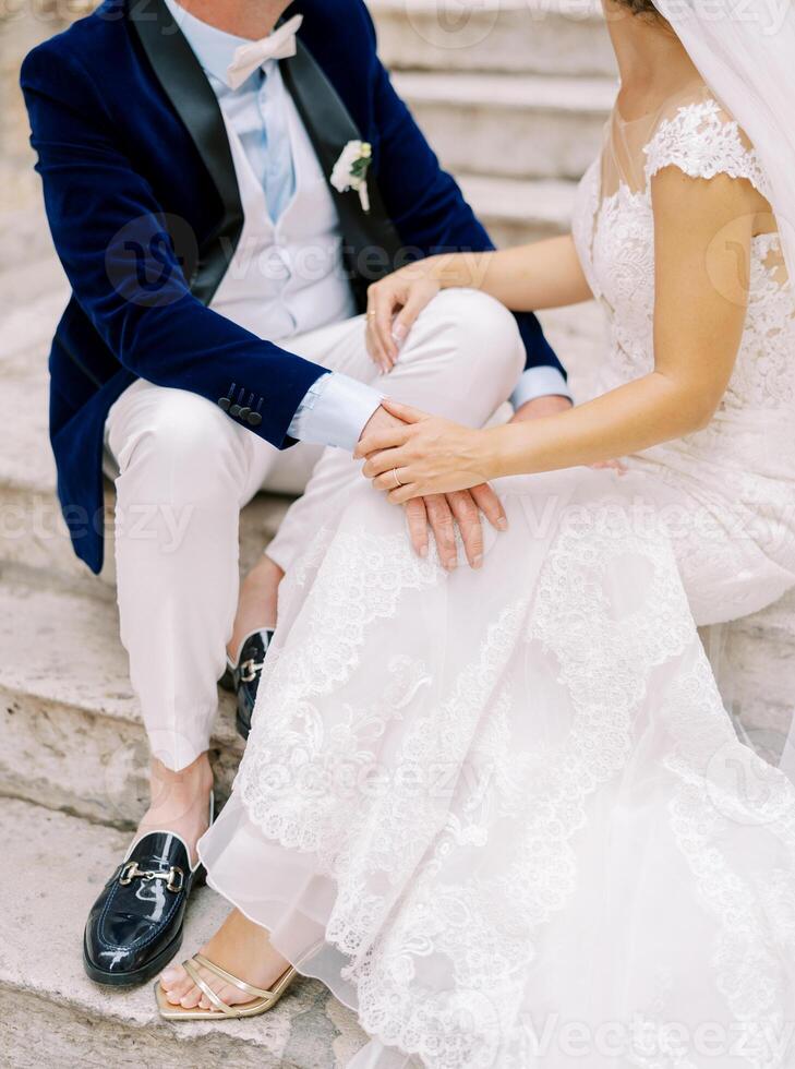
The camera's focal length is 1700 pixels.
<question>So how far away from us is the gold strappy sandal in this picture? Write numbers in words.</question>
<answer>one hundred sixty-one centimetres</answer>
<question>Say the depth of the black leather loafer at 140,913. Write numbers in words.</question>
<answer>one hundred sixty-eight centimetres</answer>
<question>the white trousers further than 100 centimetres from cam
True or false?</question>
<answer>true</answer>
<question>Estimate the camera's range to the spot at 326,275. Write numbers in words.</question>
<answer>two hundred three centimetres</answer>
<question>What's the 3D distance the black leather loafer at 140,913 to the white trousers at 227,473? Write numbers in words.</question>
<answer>forty-four centimetres</answer>
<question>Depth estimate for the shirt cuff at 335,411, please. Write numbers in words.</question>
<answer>one hundred sixty-seven centimetres</answer>
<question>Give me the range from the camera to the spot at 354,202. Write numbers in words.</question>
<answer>one hundred ninety-eight centimetres</answer>
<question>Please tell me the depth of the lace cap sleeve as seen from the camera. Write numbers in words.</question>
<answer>one hundred fifty-two centimetres</answer>
